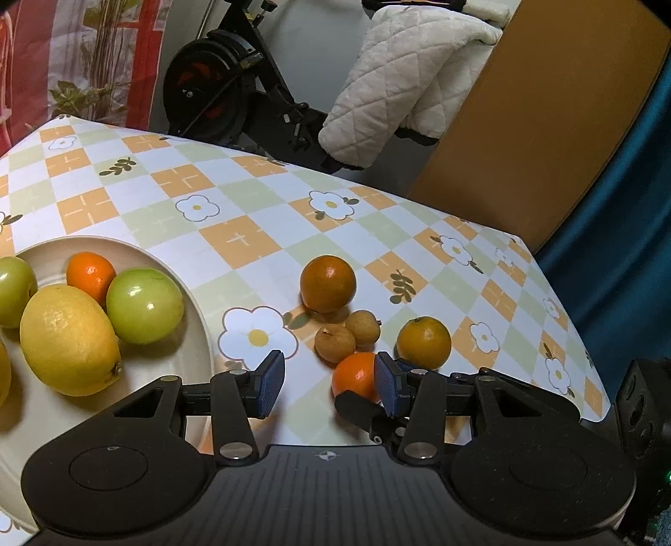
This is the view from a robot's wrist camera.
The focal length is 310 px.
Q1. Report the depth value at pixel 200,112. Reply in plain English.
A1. The depth of pixel 200,112 is 100.2 centimeters.

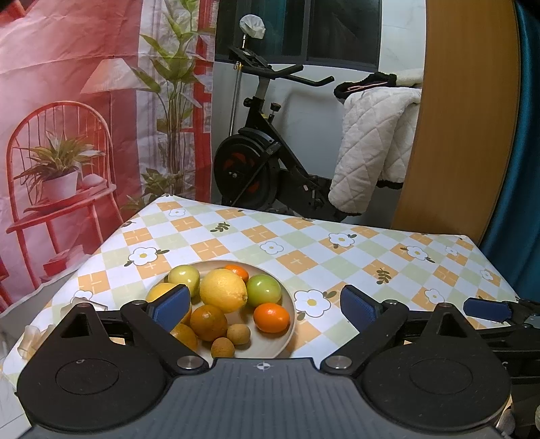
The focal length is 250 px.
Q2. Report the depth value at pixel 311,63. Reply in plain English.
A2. The depth of pixel 311,63 is 124.5 centimeters.

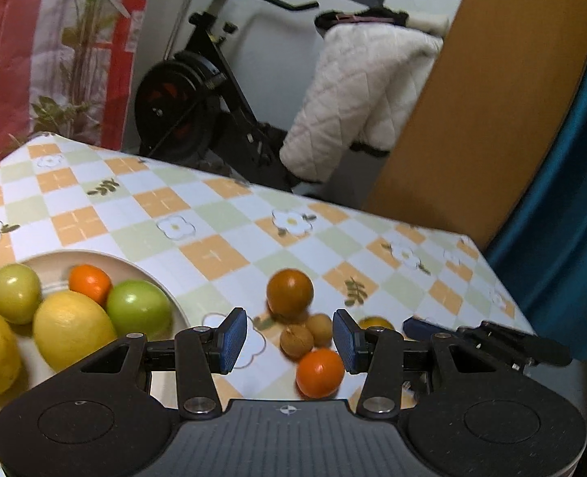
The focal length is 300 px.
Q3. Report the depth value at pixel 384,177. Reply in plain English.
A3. The depth of pixel 384,177 is 65.3 centimeters.

